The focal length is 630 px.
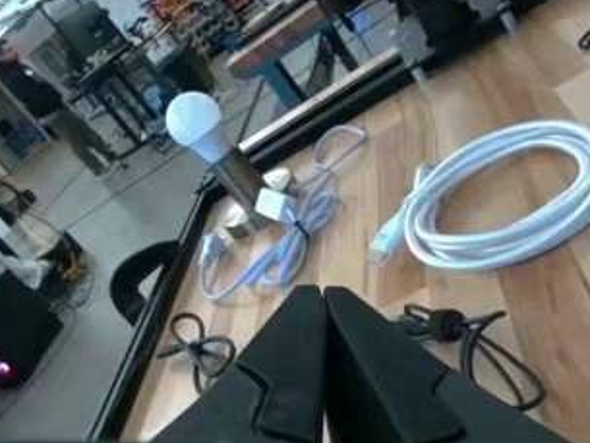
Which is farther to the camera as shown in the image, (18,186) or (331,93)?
(18,186)

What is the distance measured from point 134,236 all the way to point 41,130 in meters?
1.77

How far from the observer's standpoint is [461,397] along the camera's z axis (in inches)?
2.68

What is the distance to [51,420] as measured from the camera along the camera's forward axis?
2.92 metres

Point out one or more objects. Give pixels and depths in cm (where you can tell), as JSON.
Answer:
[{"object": "white bulb-shaped lamp", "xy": [194, 120], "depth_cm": 65.2}, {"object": "pale cable", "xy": [275, 206]}, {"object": "white cable coil", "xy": [507, 194]}]

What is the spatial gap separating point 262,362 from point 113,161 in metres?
6.11

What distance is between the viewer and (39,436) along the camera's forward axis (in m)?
2.86

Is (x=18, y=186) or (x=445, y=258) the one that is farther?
(x=18, y=186)

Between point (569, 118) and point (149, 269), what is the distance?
45.5 centimetres

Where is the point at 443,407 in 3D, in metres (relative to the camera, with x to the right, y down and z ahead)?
(0.015, 0.019, 0.066)

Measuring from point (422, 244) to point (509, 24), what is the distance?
0.38 metres

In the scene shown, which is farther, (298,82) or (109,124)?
(109,124)

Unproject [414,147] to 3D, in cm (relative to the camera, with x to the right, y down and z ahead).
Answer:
(11.2, -6.9, 59.3)

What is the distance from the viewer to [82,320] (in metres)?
3.78

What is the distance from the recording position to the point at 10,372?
3504 millimetres

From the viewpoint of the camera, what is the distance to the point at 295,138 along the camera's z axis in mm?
792

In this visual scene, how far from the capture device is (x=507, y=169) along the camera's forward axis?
0.47 metres

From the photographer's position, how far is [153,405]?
51.1 cm
